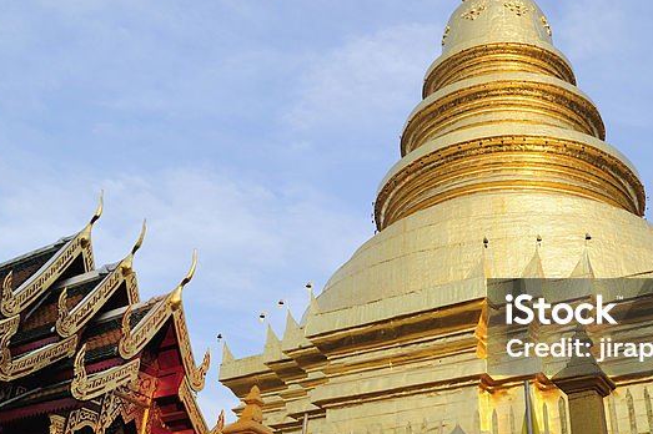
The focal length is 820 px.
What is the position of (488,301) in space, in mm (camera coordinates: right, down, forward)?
(2374, 1226, 11893)

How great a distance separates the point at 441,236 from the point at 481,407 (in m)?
4.10

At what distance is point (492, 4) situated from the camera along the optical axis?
2063 centimetres

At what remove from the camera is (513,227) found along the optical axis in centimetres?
1418

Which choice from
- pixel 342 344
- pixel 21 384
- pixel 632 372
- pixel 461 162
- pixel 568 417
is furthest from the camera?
pixel 461 162

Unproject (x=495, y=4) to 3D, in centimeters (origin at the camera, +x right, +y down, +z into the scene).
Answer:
(432, -545, 2058)

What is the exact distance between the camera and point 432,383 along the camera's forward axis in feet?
38.3

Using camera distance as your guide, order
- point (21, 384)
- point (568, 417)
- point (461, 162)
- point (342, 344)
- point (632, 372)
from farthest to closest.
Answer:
point (461, 162) → point (342, 344) → point (632, 372) → point (21, 384) → point (568, 417)

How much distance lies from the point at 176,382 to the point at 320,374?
205 inches

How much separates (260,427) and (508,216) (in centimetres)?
830

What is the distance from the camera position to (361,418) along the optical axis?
12.1 metres

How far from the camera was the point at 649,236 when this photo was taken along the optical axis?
1473 cm

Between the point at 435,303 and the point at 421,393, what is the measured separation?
1334 millimetres

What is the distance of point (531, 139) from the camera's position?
1618cm

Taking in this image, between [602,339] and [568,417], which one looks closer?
[568,417]

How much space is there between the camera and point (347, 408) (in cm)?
1235

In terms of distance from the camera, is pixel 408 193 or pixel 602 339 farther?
pixel 408 193

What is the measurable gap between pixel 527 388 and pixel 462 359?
21.7 feet

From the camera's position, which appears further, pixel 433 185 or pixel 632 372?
pixel 433 185

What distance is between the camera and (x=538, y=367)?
1117 centimetres

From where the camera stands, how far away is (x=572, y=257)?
13.4m

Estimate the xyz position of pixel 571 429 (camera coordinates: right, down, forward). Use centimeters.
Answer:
(169, 147, 564)

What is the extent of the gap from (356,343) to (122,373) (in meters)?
5.53
